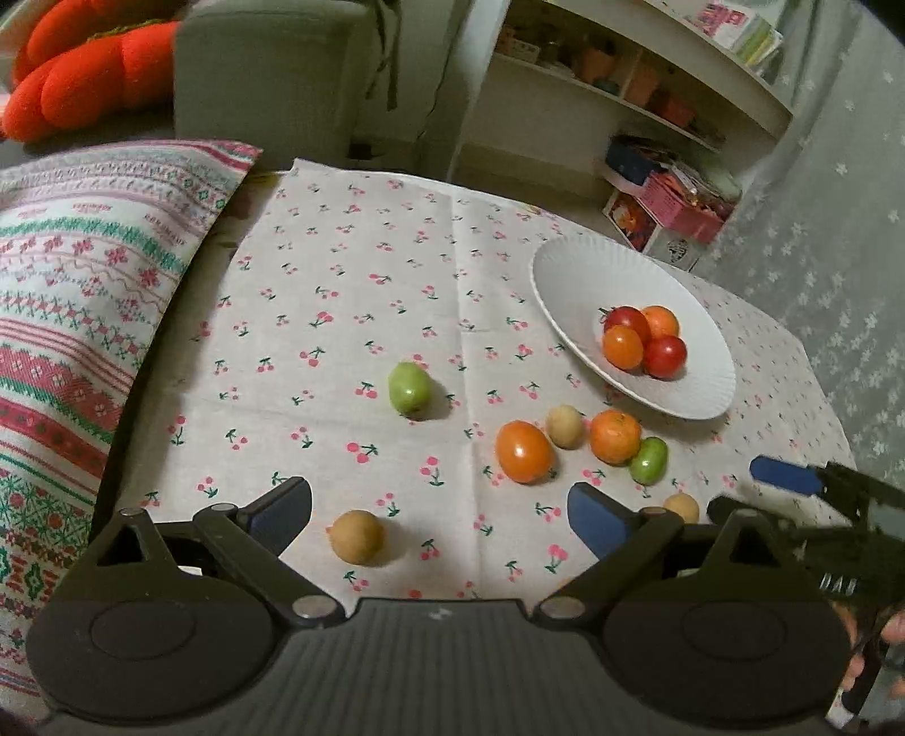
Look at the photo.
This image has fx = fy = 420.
Were this image turned on its side clockwise, would the orange tomato at (526, 456) be shown above or below the red tomato at (664, 354)? -> Above
Project the centers of the orange tomato at (526, 456) and the red tomato at (664, 354) onto the image's horizontal axis. Which end of the resulting interval, right or left, comes from the red tomato at (664, 354)? -> Right
